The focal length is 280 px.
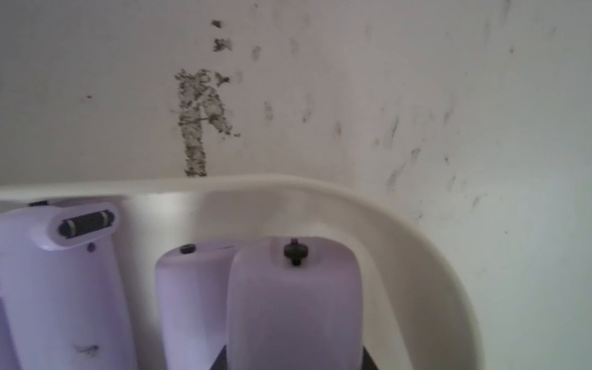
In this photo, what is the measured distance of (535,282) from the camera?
14.9 cm

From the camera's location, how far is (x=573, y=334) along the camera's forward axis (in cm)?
15.5

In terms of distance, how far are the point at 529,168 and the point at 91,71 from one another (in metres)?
0.210

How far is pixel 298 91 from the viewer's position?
0.130 meters

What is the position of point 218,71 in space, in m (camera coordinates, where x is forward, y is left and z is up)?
(0.127, 0.035, 0.047)

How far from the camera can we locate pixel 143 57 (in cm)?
12.4

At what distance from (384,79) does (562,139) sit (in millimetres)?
95

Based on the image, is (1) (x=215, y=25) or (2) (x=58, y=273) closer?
(2) (x=58, y=273)

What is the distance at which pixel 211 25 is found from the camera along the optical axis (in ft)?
0.409

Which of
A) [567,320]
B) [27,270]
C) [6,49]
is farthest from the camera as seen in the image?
[567,320]

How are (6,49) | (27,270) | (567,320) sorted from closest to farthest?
(27,270) → (6,49) → (567,320)

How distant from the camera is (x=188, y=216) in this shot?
133 mm

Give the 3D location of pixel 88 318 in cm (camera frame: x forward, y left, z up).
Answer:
(10.0, 7.6, -4.6)

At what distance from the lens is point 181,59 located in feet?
0.412

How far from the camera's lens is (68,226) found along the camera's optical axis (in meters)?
0.096

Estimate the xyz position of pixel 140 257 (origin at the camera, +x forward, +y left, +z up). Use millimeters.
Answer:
(134, 76, -33)

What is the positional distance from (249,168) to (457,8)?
116mm

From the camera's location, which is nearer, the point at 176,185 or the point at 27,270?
the point at 27,270

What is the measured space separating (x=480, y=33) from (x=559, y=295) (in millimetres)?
136

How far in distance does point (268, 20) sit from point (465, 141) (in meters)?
0.106

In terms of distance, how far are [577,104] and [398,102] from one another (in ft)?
0.294

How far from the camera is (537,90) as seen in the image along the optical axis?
0.137 meters
